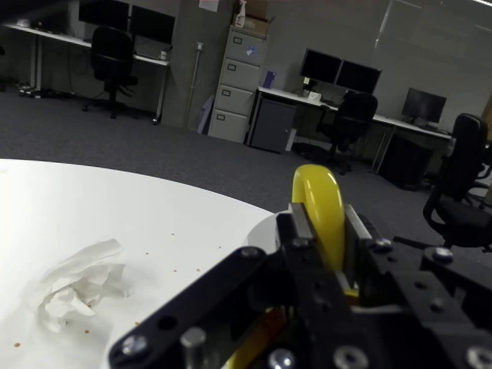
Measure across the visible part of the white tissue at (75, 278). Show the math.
True size ≈ 6.1 cm
Edges: (65, 260), (92, 306)
Apparent size = √((92 - 65)² + (306 - 260)²) = 53 px
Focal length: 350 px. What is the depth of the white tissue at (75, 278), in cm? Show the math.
Depth = focal length × true size / apparent size = 350 × 6.1 / 53 = 40.3 cm
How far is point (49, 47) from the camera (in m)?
4.228
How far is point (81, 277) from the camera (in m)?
0.394
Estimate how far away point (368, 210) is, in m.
3.309
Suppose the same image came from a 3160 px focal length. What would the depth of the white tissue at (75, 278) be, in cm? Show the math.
Depth = focal length × true size / apparent size = 3160 × 6.1 / 53 = 363.7 cm
